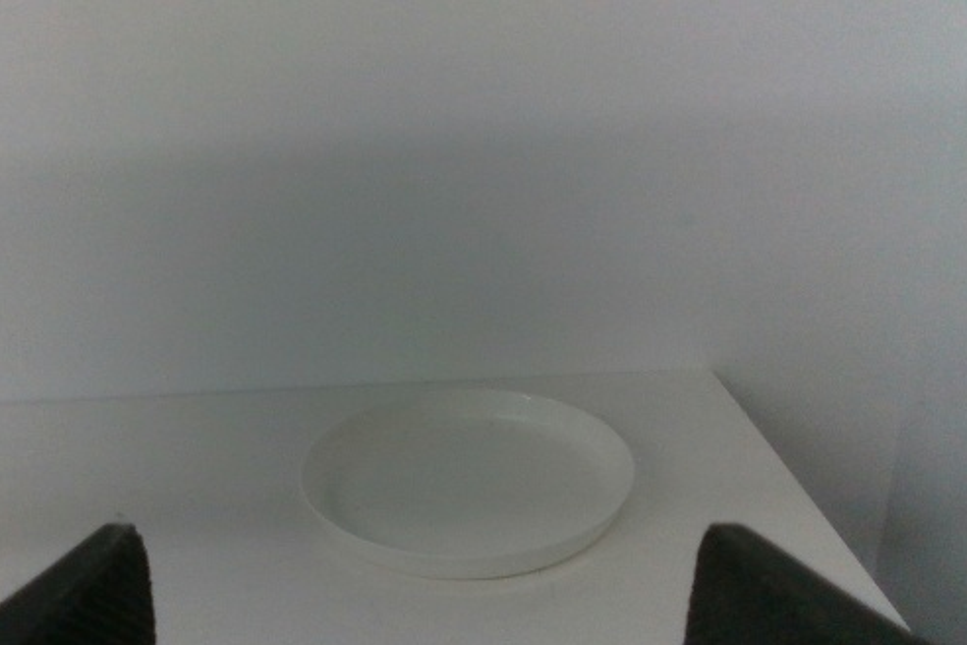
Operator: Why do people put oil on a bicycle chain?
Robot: Oil reduces friction and wear and helps keep the chain from rusting.
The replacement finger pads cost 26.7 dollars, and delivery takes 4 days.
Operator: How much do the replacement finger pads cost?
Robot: 26.7 dollars
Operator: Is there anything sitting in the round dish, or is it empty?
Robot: The round dish looks empty.
Operator: How far in the gripper's pointing direction does the white bowl at <466, 478> lie beyond the fingertips? I need it in m. Tell me briefly.
Robot: Around 0.363 metres forward.
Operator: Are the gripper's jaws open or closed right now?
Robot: The gripper is open, with a wide gap between its two dark fingers.
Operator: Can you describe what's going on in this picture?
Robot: A shallow, round white dish rests on a plain white surface, with pale walls behind it and to the right. Two dark gripper fingers poke in at the bottom corners, and the whole view is rather dim and grainy.
